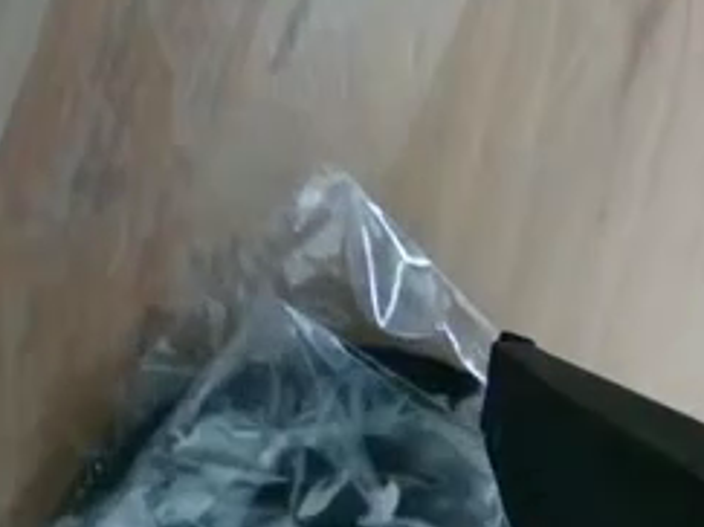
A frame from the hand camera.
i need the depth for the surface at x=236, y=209 approximately 11.2 cm
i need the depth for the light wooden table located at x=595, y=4 approximately 12.3 cm
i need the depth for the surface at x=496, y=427 approximately 11.1 cm
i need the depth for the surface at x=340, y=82 approximately 11.3 cm
